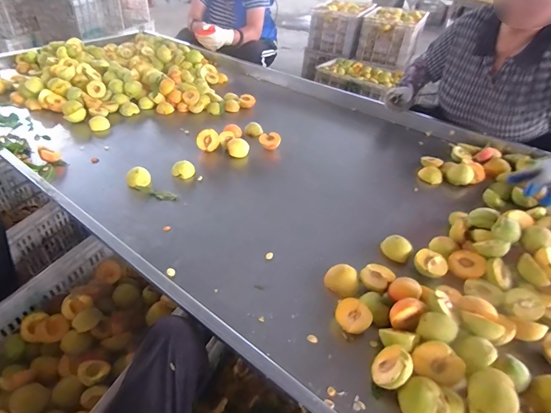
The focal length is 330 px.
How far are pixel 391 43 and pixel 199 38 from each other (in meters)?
1.476

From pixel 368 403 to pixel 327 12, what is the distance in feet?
8.005

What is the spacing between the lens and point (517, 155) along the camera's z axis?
1.094 m

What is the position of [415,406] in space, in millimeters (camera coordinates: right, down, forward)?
(196, 284, 489)

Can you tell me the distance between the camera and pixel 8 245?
0.854 metres

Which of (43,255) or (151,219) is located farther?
(43,255)

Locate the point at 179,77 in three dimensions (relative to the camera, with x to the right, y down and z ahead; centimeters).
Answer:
(-40.7, -54.1, 136.8)

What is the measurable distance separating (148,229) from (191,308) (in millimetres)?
261

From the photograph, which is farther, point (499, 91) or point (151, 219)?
point (499, 91)

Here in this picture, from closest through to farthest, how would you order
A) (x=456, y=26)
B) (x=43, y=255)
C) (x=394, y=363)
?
(x=394, y=363) → (x=43, y=255) → (x=456, y=26)

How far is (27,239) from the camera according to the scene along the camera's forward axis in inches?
35.46

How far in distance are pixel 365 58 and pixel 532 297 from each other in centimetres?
223.9

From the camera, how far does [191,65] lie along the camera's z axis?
58.14 inches

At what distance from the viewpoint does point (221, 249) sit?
72.0cm

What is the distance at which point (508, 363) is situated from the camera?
55.0 cm

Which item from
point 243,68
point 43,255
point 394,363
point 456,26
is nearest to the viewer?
point 394,363

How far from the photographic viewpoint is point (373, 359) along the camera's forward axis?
560mm

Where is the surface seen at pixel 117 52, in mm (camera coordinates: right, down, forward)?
(-743, -722, 1504)

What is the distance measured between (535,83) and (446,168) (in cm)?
34.9

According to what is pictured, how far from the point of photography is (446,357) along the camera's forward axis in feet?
1.741

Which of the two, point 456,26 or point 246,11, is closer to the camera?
point 456,26

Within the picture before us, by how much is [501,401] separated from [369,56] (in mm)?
2436

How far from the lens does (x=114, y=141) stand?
101.1 centimetres
